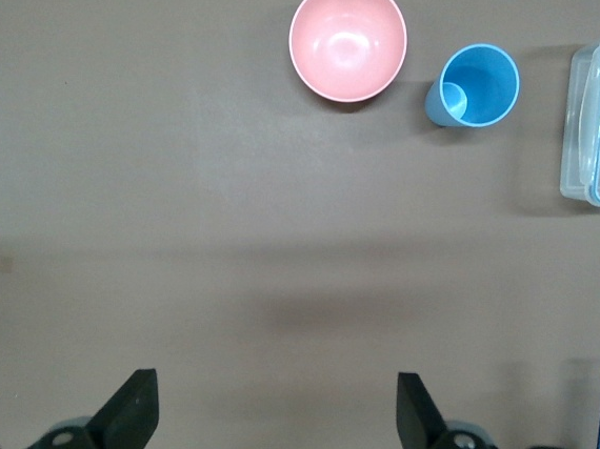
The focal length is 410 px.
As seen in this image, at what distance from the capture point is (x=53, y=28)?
1.724ft

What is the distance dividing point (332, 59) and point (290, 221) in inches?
8.35

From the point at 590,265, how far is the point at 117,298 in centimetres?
65.1

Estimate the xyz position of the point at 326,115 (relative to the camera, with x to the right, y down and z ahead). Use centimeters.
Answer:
(3.5, -14.2, 53.0)

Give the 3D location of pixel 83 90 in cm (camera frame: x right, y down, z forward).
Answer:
(-28.0, -17.3, 53.3)

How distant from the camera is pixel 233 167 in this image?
21.24 inches

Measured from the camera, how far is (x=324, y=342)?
0.563 meters

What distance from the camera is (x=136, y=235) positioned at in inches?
21.72

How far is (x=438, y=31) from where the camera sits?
1.694 feet

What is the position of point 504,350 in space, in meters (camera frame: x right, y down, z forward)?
(0.288, 0.177, 0.559)

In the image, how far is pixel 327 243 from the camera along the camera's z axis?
0.548 metres

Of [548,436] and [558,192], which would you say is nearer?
[558,192]

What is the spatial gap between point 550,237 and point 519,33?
0.270 meters

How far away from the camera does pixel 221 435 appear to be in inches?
22.89

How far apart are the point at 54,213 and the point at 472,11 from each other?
0.607m

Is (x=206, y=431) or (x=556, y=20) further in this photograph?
(x=206, y=431)

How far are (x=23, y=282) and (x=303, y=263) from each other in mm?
387

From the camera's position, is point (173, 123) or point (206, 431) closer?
point (173, 123)

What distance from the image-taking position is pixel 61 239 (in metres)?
0.554

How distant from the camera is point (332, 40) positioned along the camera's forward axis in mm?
506

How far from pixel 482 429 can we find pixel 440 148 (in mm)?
406
